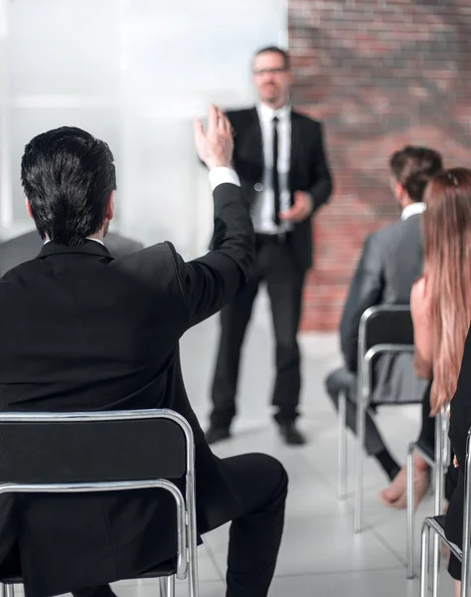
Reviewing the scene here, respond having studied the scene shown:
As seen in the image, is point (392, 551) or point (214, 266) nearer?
point (214, 266)

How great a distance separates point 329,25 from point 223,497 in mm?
4662

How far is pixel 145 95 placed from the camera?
18.6 feet

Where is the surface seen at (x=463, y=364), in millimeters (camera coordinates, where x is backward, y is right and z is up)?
(-1554, 390, -113)

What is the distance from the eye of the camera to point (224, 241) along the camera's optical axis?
1.69 meters

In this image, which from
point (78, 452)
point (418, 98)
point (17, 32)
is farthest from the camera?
point (418, 98)

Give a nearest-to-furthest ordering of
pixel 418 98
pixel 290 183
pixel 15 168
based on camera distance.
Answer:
1. pixel 15 168
2. pixel 290 183
3. pixel 418 98

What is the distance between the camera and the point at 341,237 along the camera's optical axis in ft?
19.6

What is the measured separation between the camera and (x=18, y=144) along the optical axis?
305 centimetres

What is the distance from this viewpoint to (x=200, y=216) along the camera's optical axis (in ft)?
18.5

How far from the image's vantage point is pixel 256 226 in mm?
3635

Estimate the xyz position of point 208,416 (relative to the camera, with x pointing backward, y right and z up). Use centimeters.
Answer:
(-370, -11, -48)

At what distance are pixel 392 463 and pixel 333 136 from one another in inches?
131

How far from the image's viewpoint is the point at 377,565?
8.05 feet

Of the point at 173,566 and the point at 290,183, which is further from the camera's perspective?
the point at 290,183

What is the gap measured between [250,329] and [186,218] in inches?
33.2

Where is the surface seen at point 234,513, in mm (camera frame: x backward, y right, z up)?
(-1680, -3, -398)

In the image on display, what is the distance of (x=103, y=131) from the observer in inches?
197

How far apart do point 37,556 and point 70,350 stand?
14.2 inches

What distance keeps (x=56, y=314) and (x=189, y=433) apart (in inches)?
11.4

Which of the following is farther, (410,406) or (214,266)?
(410,406)

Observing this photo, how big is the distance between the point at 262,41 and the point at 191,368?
223cm

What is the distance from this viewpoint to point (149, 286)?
1.49 metres
